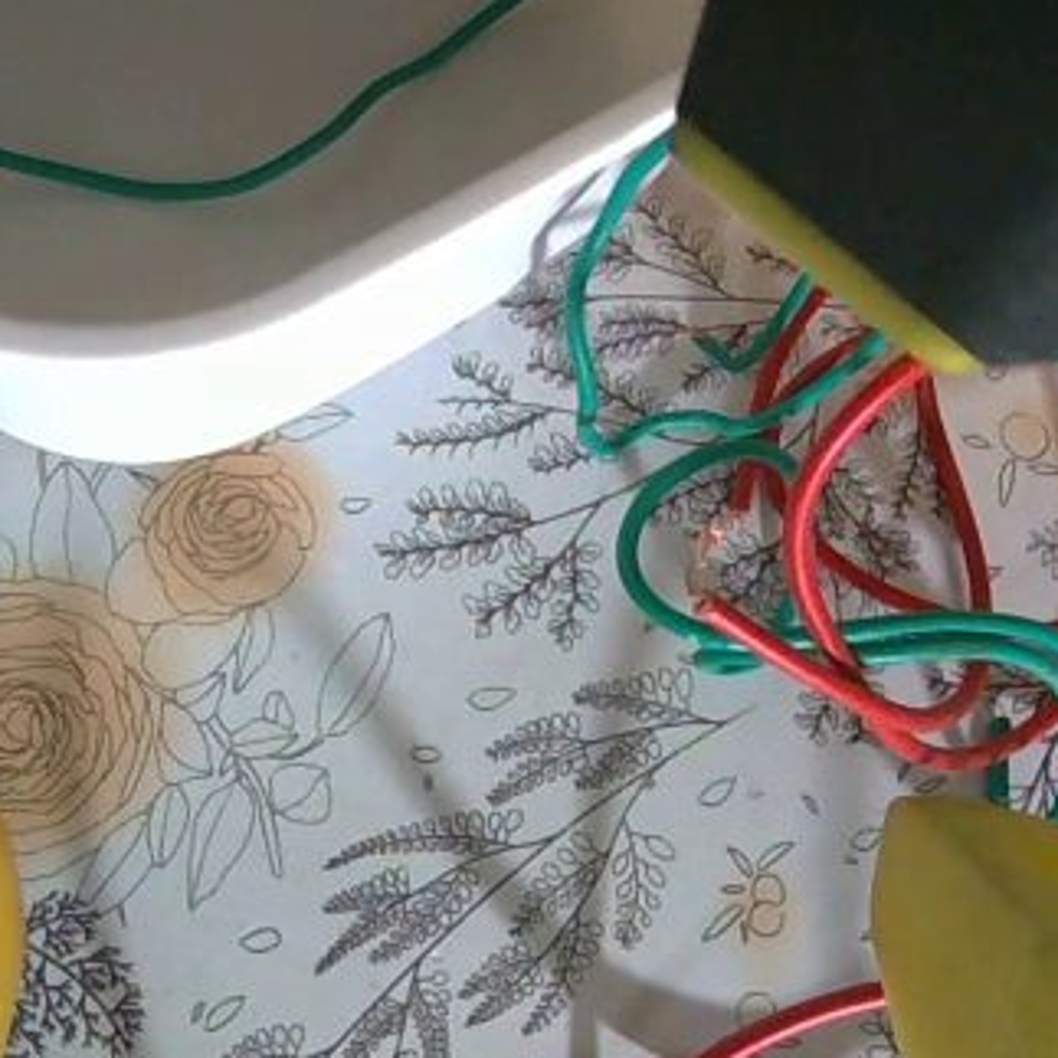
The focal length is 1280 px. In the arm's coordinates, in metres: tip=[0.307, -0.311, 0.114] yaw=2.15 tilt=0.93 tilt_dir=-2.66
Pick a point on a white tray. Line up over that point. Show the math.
White tray: pixel (21, 44)
Where the gripper would land: (365, 955)
Error right in the image ≈ -0.065 m
Error up in the image ≈ 0.150 m
Image right, in the arm's axes = (cos(yaw), sin(yaw)) = (cos(2.15), sin(2.15)) = (-0.547, 0.837)
Image up, in the arm's axes = (-sin(yaw), cos(yaw)) = (-0.837, -0.547)
Move = error right × image right + error up × image up = -0.065 × (-0.547, 0.837) + 0.150 × (-0.837, -0.547) = (-0.090, -0.136) m
Target = tip + move = (0.307, -0.311) + (-0.090, -0.136) = (0.217, -0.447) m
Distance to move = √((-0.090)² + (-0.136)²) = 0.163 m
Lined up already (within 0.02 m)? 0.163 ≥ 0.02, so no
